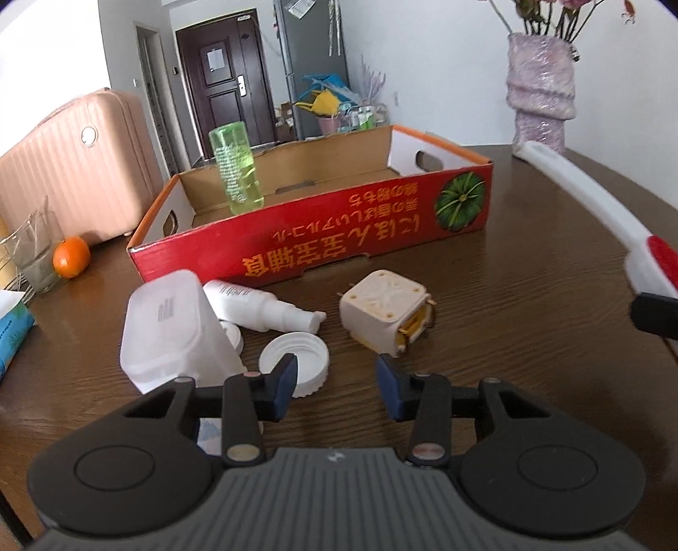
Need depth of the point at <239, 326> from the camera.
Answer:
The camera is 23 cm from the point at <239, 326>.
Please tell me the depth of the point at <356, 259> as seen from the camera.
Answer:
That's 28 cm.
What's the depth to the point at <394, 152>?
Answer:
Looks like 44 cm.
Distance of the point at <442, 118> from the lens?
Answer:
Maybe 119 cm.
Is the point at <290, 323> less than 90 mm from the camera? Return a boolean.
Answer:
False
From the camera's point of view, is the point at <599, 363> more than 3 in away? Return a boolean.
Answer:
True
